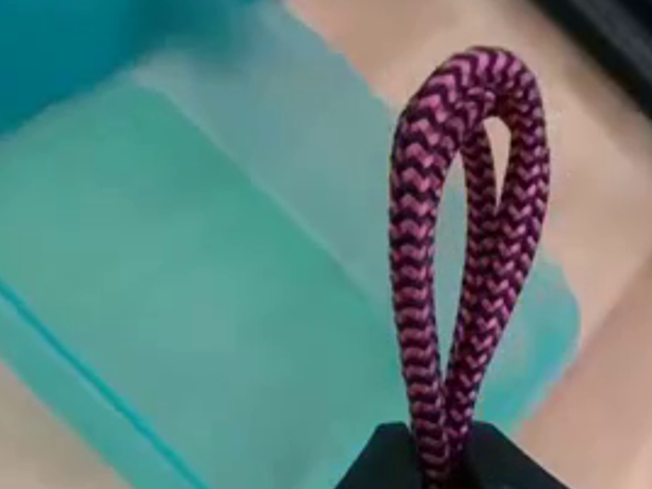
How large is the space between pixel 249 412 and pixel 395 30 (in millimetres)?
194

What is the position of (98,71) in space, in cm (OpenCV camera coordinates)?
(-8.0, -6.0, 28.7)

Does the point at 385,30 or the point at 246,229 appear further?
the point at 385,30

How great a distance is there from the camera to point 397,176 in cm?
8.5

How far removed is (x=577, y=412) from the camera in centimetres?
30.0

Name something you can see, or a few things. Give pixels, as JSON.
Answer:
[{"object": "maroon cable", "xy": [446, 242]}]

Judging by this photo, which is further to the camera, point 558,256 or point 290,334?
point 558,256

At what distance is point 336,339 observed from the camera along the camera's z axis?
0.278 metres

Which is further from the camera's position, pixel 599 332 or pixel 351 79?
pixel 599 332

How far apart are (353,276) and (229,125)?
0.073 metres

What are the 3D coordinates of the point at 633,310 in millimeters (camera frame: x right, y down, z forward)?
(135, 29, 336)

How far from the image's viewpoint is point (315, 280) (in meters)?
0.286

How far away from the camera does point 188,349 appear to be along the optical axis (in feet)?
0.845

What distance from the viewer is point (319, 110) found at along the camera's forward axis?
0.919 ft

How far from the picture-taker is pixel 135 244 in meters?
0.269

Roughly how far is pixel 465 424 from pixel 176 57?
23.5 cm

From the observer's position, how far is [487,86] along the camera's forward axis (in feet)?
0.287
